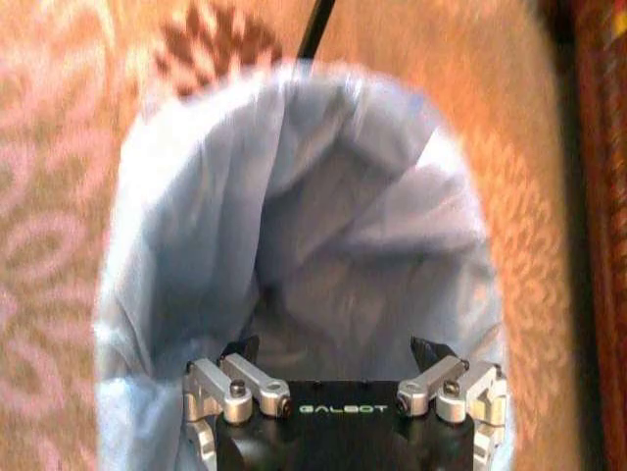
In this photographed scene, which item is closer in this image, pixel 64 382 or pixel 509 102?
pixel 64 382

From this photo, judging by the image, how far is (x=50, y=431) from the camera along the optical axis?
292mm

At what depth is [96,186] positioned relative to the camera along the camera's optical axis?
1.063ft

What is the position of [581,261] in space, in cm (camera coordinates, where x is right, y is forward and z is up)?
(58.4, 69.8, -3.2)

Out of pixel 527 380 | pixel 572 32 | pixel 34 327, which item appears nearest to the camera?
pixel 34 327

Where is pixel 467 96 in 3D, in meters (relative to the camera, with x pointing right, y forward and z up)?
(0.287, 0.604, 0.207)

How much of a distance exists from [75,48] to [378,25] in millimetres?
420

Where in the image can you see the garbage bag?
(323,215)

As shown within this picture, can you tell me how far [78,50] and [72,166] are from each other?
0.303 feet

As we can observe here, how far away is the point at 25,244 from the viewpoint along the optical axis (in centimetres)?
29.6

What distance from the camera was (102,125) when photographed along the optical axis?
33.1cm

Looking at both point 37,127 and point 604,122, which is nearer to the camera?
point 37,127

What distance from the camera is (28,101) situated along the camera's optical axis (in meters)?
0.307

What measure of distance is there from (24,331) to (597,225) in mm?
840

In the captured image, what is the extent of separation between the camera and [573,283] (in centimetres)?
68.0

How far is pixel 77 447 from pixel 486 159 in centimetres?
68.6

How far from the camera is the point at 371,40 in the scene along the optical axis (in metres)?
0.516

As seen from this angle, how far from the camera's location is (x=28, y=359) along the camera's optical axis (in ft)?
0.950
